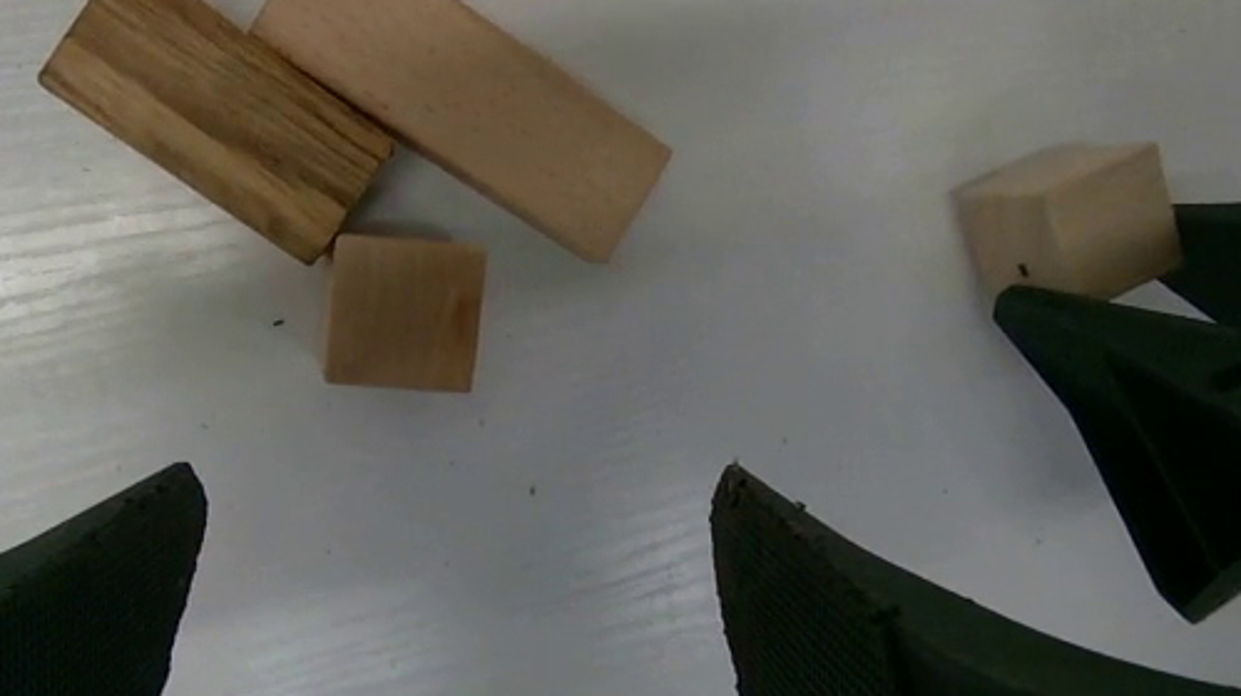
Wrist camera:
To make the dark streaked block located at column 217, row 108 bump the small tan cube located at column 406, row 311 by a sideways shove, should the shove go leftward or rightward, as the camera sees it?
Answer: rightward
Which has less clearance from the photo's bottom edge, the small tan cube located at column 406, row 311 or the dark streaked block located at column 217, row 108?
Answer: the small tan cube
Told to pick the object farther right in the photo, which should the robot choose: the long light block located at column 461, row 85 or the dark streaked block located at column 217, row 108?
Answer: the long light block
